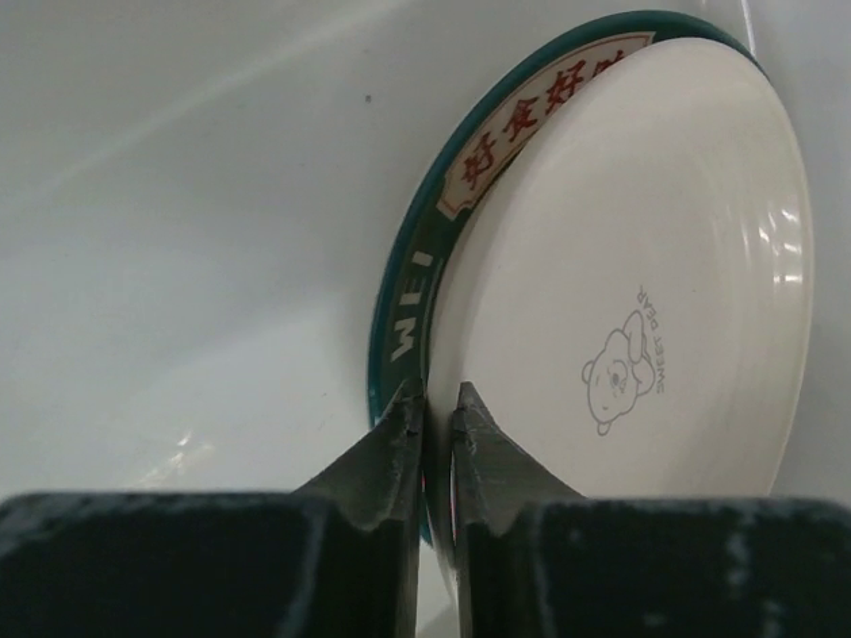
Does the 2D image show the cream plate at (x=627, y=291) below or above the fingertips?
above
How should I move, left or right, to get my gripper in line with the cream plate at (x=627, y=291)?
right
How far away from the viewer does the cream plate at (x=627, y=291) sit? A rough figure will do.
19 cm
